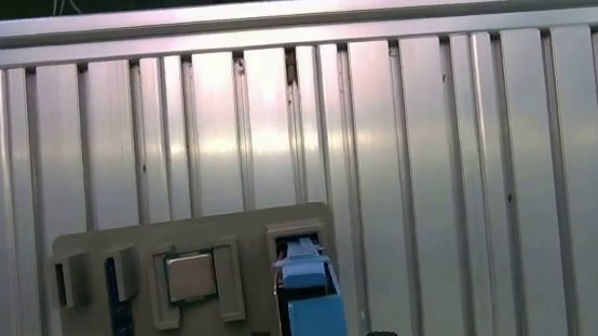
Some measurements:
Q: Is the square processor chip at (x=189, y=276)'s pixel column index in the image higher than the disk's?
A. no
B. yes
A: A.
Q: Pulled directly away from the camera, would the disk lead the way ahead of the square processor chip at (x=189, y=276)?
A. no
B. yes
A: A.
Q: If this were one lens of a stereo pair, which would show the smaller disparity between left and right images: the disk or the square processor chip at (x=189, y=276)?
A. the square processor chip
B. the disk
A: A.
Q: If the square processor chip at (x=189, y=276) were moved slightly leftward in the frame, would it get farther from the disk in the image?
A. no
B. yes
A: B.
